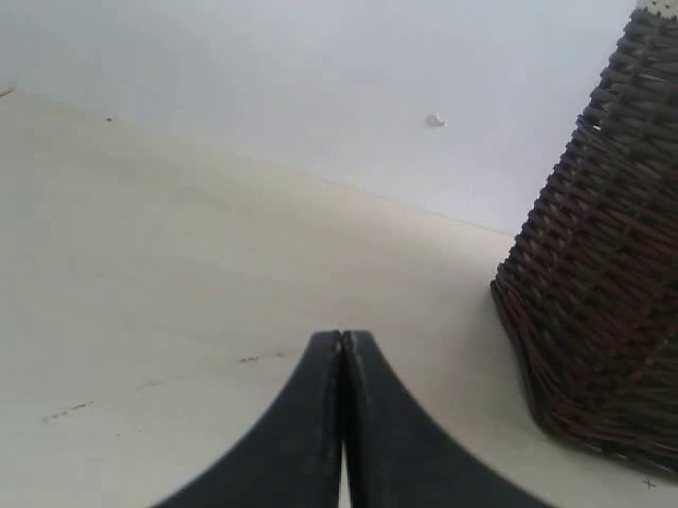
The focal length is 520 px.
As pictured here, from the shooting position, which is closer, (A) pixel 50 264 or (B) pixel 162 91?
(A) pixel 50 264

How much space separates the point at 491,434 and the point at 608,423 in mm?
80

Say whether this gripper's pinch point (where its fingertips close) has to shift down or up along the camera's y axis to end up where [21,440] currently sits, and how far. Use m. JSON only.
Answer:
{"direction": "down", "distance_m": 0.079}

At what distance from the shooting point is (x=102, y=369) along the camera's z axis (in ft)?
1.087

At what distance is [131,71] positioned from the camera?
0.635m

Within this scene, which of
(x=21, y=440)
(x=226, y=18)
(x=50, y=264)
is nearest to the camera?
(x=21, y=440)

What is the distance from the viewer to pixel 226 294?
16.93 inches

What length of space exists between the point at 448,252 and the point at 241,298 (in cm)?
28.6

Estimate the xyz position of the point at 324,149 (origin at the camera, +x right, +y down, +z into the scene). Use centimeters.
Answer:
(-1.6, -10.7, 68.6)

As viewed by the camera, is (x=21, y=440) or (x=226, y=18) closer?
(x=21, y=440)

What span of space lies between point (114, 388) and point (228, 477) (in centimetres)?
29.3

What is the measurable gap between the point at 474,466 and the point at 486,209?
0.681 metres

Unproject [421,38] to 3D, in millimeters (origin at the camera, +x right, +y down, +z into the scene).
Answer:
(97, -222, 607)

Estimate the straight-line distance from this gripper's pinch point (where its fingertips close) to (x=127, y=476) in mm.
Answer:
217

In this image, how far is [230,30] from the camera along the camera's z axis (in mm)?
607

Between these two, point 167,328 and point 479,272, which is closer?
point 167,328

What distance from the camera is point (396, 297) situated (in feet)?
1.644

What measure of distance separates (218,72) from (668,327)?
0.530 m

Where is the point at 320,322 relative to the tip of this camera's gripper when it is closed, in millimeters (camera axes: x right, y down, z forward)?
(-16, 45, 316)

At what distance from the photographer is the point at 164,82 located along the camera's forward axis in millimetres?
642

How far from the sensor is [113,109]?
2.170 ft

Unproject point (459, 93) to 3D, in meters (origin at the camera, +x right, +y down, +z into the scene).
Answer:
(0.149, -0.167, 0.638)

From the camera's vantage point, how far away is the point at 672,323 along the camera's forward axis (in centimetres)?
31.4

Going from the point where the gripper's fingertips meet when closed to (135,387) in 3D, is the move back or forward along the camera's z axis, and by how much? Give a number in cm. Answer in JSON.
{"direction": "forward", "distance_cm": 20.7}

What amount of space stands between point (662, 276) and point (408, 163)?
40.6cm

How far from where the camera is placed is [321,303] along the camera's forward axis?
0.459 m

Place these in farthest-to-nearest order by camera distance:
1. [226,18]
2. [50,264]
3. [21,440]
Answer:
[226,18] → [50,264] → [21,440]
